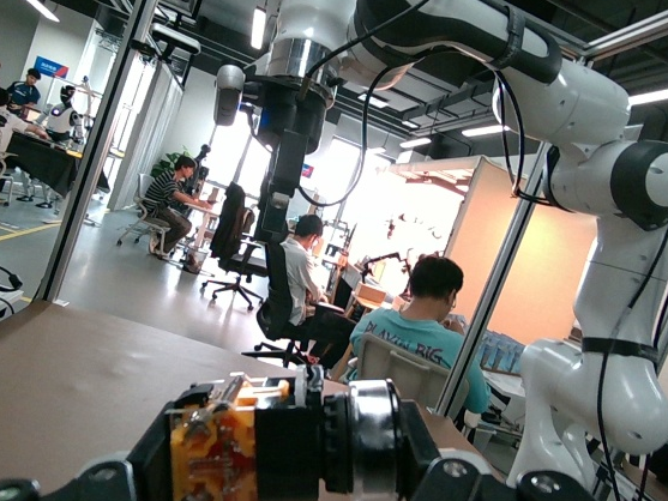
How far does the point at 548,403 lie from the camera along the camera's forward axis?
779 mm

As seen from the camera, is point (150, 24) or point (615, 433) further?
point (150, 24)

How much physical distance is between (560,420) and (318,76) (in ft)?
2.205

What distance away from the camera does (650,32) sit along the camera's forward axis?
44.00 inches

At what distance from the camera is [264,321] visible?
3061mm

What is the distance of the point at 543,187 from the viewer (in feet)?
2.527

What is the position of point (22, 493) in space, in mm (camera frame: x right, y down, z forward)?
(-70, 54, 102)

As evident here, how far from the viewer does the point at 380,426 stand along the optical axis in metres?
0.133

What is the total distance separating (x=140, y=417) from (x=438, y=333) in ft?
3.856

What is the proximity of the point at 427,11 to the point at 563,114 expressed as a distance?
0.255 metres

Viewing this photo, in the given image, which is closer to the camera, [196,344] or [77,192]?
[77,192]

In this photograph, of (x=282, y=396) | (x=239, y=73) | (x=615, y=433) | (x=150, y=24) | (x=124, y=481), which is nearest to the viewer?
(x=124, y=481)

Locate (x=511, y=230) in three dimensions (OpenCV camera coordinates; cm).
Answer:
(49.0, -5.5, 129.5)

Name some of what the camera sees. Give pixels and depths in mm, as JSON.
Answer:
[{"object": "orange switch", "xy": [223, 454], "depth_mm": 128}]

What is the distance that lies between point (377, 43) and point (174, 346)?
96.3 centimetres

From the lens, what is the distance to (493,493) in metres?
0.109

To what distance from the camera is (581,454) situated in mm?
770

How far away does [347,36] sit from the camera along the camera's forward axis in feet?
1.808
